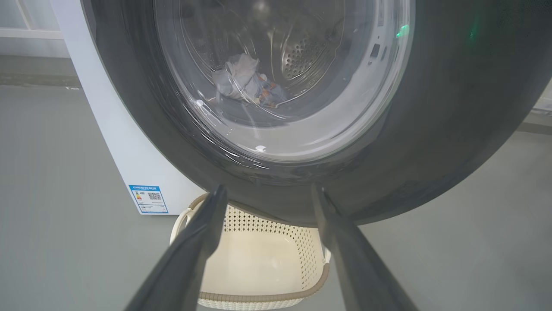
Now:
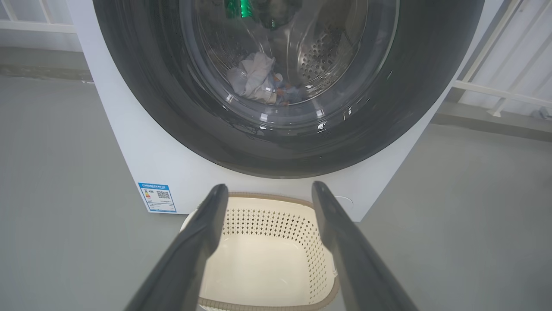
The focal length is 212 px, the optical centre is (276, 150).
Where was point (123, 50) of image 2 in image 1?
[110, 55]
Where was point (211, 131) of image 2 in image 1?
[199, 130]
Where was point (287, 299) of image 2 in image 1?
[280, 290]
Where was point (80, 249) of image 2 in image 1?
[72, 254]
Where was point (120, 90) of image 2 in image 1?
[108, 94]
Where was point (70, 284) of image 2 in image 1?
[64, 289]
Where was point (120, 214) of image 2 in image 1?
[111, 218]
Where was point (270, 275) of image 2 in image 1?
[263, 268]
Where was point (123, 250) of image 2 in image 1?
[117, 253]
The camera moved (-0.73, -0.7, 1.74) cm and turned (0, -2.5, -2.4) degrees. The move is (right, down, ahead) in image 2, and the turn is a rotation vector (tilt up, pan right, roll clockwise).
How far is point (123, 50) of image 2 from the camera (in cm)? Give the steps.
Match in image 1: (110, 55)
Lens distortion: too large to triangulate
Depth by eye ≈ 26.1 cm
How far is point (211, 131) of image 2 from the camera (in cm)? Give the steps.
Match in image 1: (199, 130)
Lens distortion: small
With the camera's turn undone = (199, 130) rotated by (0, 2.5, 2.4) degrees = (210, 127)
Shift in y = 127 − 131 = -4 px, too small to triangulate
Depth by eye ≈ 34.6 cm
